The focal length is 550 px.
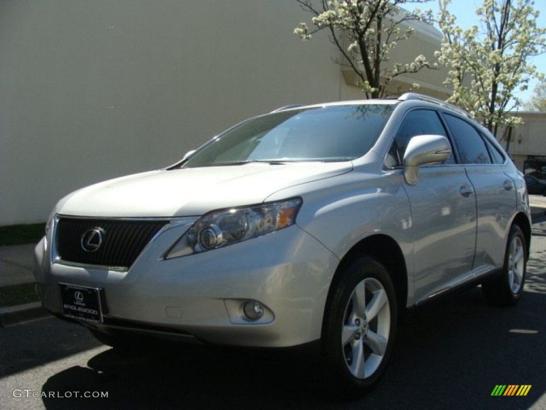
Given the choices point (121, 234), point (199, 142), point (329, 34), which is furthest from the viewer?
point (329, 34)

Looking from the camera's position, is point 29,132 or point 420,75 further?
point 420,75

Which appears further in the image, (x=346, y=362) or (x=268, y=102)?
(x=268, y=102)

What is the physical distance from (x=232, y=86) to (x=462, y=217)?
9.68 metres

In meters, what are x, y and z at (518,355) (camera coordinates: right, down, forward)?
(1.84, 1.13, 4.14)

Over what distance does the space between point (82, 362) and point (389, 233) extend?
2.36m

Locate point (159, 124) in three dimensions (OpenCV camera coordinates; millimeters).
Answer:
(-2399, -1691, 11625)

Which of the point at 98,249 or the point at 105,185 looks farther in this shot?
the point at 105,185

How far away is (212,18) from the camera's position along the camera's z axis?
12531 millimetres

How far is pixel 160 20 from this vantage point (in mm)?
11414

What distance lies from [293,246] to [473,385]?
1716 millimetres

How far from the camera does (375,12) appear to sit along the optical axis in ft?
31.8

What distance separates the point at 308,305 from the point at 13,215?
819 centimetres

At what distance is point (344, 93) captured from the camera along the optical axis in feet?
56.9

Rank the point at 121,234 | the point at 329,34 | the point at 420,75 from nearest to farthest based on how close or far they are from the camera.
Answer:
1. the point at 121,234
2. the point at 329,34
3. the point at 420,75

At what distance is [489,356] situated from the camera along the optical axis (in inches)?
162

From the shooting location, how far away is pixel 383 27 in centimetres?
1276

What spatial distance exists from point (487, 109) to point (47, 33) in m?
13.0

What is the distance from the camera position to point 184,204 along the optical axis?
2.92m

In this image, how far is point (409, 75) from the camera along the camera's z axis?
20.6 metres

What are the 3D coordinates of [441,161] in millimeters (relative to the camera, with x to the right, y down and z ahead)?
(1202, -309, 3928)

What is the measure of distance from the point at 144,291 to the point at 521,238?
4354 millimetres

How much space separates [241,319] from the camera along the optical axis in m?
2.73
